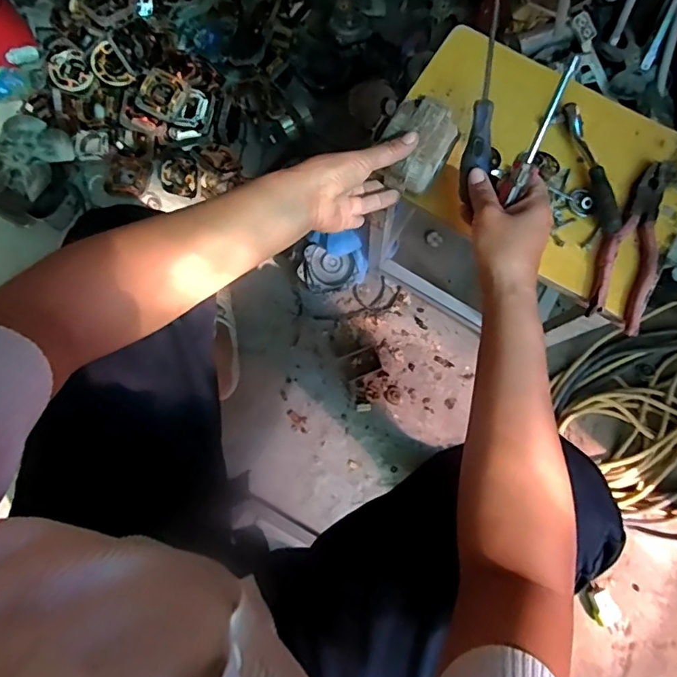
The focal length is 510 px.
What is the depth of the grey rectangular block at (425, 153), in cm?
51.1
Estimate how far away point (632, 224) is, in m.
0.529
